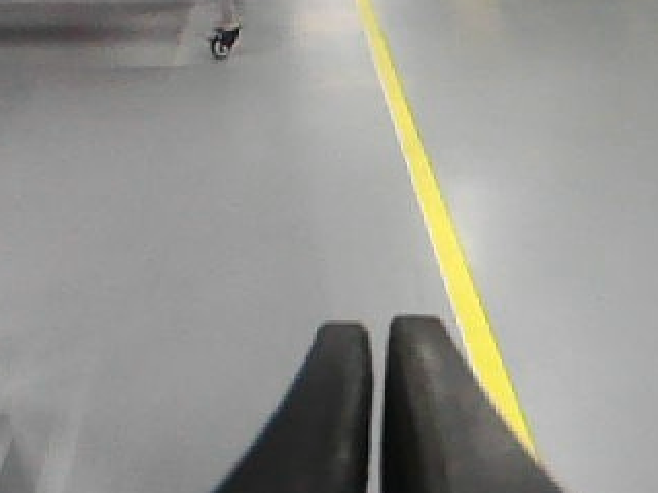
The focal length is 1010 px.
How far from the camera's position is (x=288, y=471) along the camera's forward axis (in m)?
0.087

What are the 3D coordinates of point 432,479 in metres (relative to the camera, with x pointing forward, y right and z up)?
(0.086, 0.009, -0.019)

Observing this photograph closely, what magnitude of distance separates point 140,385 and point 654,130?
1610 millimetres

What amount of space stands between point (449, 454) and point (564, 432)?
154.4cm

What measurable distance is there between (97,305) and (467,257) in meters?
0.724

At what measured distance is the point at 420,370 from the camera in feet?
0.344

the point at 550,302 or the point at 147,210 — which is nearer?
the point at 550,302

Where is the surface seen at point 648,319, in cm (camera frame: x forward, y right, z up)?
(183.6, 57.7, -13.1)

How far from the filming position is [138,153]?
99.09 inches

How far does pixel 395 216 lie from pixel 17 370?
2.803 feet

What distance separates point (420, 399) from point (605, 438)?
1.544 m

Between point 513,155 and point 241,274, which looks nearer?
point 241,274

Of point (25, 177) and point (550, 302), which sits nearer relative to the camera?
point (550, 302)

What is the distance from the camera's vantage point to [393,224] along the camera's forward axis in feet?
7.196

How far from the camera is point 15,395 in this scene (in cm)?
168.1

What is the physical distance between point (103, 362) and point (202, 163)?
31.93 inches

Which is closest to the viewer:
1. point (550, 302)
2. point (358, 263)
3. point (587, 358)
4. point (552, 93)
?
point (587, 358)

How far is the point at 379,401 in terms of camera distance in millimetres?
129

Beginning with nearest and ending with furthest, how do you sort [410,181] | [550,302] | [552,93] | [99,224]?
[550,302] < [99,224] < [410,181] < [552,93]

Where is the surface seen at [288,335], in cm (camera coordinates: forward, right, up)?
(180.3, -6.8, -15.4)

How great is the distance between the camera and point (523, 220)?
220.5 centimetres

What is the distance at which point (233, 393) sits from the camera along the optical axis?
165.8 cm

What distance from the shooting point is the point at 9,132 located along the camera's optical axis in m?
2.655
